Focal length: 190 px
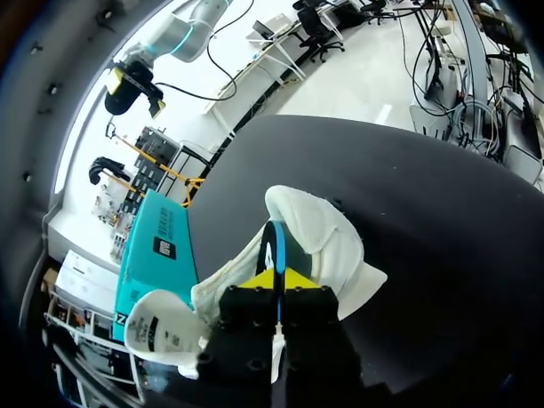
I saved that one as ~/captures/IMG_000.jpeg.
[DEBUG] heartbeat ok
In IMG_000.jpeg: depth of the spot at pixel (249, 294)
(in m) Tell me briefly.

The depth of the spot at pixel (249, 294) is 0.077 m.

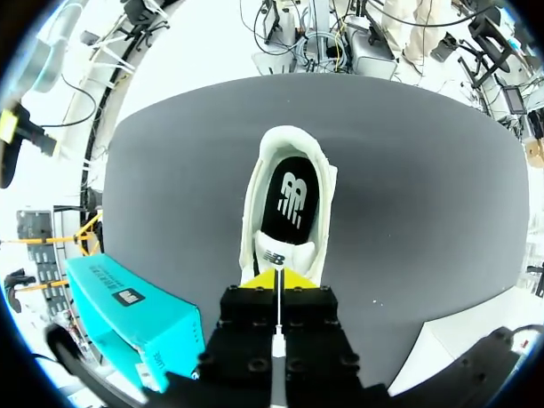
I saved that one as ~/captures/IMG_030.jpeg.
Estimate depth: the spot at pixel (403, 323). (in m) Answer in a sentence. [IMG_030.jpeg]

Along the camera's viewing axis, the spot at pixel (403, 323) is 0.200 m out.

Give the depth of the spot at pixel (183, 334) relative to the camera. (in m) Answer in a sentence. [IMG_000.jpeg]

The spot at pixel (183, 334) has a depth from the camera of 0.126 m.

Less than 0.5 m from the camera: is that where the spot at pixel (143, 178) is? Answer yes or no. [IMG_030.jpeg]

yes

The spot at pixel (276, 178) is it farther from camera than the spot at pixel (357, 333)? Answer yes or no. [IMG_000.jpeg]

yes

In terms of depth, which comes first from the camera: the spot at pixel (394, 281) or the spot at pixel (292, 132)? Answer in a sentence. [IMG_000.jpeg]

Out of the spot at pixel (394, 281) and the spot at pixel (292, 132), closest to the camera is the spot at pixel (394, 281).

